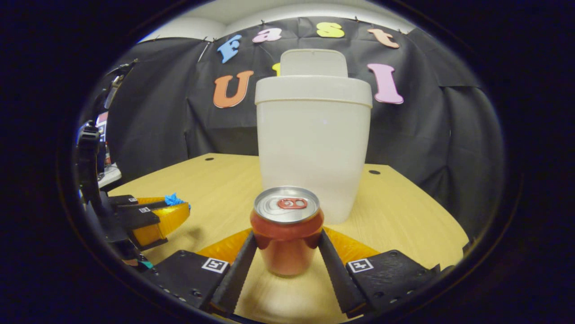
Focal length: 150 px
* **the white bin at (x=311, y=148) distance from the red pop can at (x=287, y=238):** 169 mm
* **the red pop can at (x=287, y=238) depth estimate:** 96 mm
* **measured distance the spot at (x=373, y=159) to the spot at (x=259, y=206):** 757 mm
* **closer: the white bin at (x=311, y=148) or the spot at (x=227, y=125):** the white bin at (x=311, y=148)
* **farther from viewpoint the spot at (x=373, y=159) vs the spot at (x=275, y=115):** the spot at (x=373, y=159)
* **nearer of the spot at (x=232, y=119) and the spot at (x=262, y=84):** the spot at (x=262, y=84)
